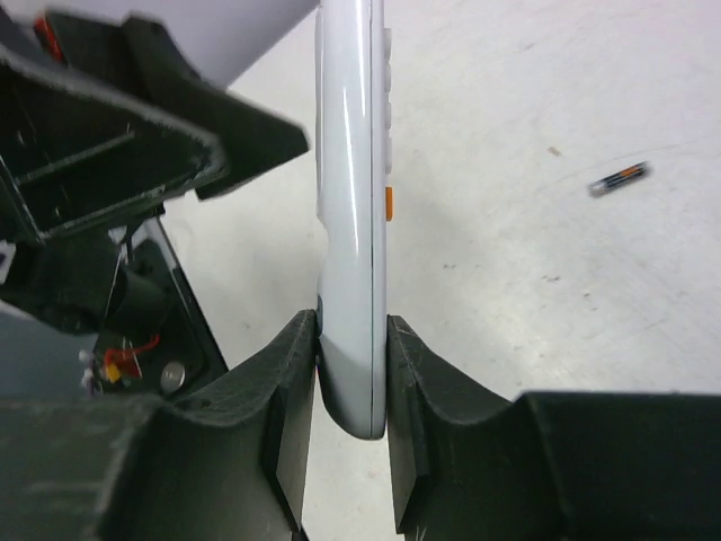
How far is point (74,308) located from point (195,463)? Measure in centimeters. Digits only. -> 38.9
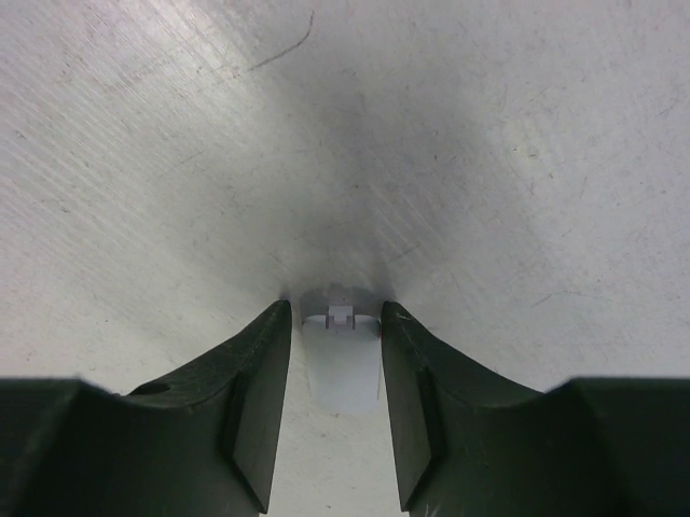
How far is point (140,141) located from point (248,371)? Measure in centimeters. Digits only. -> 7.1
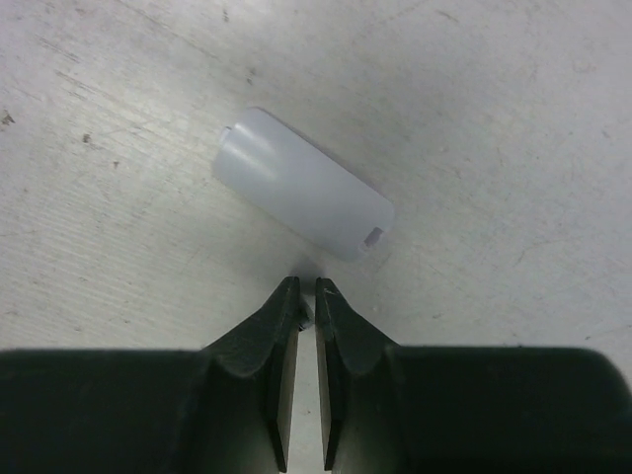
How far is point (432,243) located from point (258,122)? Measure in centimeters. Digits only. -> 7.6
